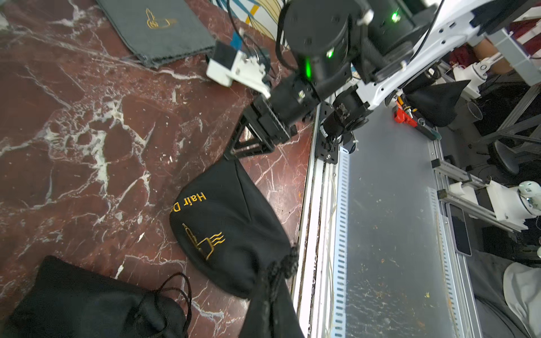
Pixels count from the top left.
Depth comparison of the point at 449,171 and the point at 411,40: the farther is the point at 449,171.
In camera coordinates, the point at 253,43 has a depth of 23.2 in.
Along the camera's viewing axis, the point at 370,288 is 17.8 in out.
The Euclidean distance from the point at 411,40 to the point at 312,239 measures 14.8 in.
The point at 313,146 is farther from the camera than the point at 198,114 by 3.8 in.
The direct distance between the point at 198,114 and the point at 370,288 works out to 22.1 in.
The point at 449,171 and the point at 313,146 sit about 23.3 in from each other.
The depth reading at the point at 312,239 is 17.4 in.
